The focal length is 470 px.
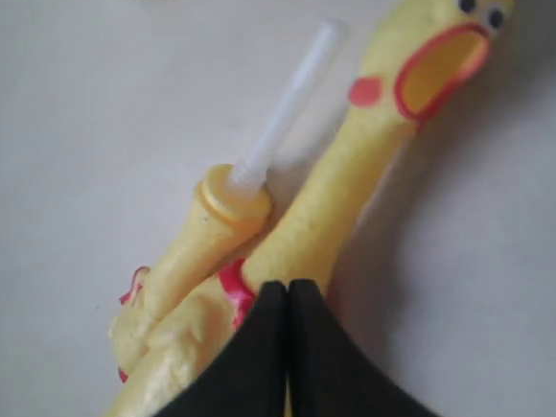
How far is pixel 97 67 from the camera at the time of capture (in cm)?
36.7

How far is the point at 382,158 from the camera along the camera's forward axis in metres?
0.17

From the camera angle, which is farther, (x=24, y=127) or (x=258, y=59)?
(x=24, y=127)

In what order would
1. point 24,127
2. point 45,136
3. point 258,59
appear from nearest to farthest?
point 258,59
point 45,136
point 24,127

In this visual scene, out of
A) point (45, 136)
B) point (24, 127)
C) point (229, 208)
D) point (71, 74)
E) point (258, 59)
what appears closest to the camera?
point (229, 208)

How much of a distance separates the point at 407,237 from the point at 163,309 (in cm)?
14.2

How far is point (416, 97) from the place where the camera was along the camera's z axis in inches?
5.89

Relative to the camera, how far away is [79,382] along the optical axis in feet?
1.27

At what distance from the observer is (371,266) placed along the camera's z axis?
208 mm

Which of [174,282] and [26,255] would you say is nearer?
[174,282]

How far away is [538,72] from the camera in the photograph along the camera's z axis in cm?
16.5

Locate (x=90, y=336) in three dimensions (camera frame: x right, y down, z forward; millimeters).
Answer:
(-144, 98, 373)

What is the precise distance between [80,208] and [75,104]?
0.280 feet

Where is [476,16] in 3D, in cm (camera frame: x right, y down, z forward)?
(6.1, -5.8, 14.1)

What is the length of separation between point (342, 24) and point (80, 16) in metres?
0.26

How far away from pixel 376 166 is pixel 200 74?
0.16 m

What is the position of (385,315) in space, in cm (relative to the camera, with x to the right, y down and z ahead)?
(4.6, 4.6, 20.4)

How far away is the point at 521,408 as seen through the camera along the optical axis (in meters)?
0.17

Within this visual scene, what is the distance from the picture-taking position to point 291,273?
0.18 metres

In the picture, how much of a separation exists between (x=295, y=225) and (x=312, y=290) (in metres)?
0.07

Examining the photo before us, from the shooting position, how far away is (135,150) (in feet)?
1.09

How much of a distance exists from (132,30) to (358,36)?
0.626 feet

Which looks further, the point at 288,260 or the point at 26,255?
the point at 26,255
